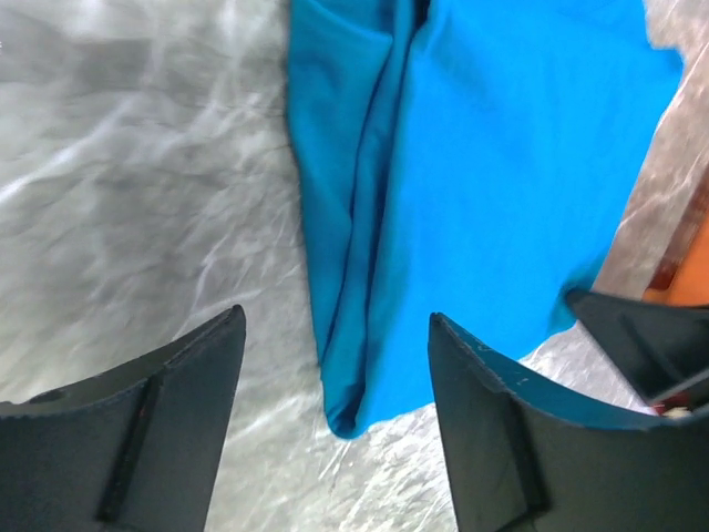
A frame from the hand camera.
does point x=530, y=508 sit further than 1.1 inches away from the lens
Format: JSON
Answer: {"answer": true}
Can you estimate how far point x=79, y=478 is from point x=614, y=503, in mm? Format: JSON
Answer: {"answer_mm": 71}
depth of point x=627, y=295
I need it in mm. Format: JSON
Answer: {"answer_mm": 448}
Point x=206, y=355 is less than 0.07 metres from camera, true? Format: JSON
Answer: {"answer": false}
